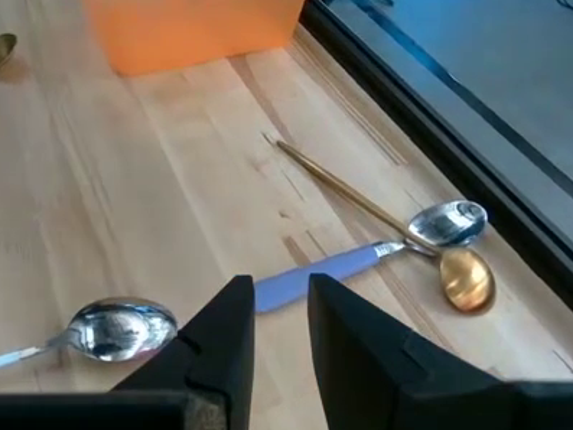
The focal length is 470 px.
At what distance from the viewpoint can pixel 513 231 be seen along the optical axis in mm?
316

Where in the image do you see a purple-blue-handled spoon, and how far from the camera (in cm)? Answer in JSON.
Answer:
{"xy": [345, 260], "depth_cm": 28.3}

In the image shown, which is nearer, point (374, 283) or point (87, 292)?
point (87, 292)

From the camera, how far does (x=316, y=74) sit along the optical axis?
0.412 metres

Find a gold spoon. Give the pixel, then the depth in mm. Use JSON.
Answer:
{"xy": [461, 279], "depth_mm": 283}

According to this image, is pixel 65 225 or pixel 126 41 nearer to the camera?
pixel 65 225

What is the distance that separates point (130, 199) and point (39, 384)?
123mm

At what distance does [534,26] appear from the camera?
2.468 meters

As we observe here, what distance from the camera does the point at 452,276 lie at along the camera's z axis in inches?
11.20

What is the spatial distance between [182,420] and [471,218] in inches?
11.81

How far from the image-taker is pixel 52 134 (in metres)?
0.318

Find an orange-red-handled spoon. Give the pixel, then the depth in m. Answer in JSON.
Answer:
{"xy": [114, 334], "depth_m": 0.230}

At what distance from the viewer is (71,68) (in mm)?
368

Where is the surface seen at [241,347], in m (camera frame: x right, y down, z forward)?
(-0.007, 0.020, 0.071)

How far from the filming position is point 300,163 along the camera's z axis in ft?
1.106

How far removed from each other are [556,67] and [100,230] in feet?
8.093

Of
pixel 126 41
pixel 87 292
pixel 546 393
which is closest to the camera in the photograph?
pixel 546 393

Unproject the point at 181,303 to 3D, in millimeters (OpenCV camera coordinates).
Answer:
(-58, 49, 254)

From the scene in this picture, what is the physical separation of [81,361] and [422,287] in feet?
0.638

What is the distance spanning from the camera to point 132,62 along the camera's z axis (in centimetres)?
36.4
